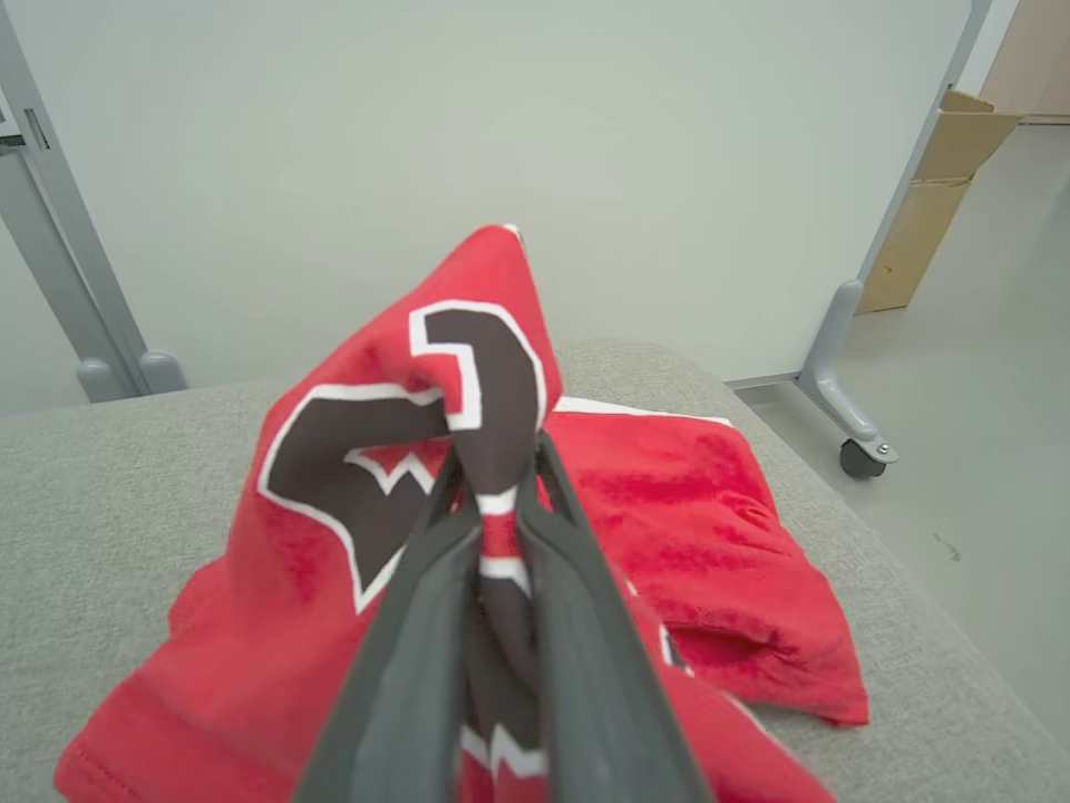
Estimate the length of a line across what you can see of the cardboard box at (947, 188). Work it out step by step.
Real size ~ 45.0 cm
Endpoints: (897, 307), (984, 102)
Size in the image = sqrt((984 - 897)**2 + (307 - 102)**2) = 223 px
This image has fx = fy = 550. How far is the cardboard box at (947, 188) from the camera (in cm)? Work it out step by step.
Distance = focal length * real size / size in the image = 550 * 45.0 / 223 = 111.0 cm
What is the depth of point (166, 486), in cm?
30.1
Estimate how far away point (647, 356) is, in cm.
44.7
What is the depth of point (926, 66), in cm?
62.7
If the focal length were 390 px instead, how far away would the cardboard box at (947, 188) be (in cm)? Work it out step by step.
Distance = focal length * real size / size in the image = 390 * 45.0 / 223 = 78.7 cm
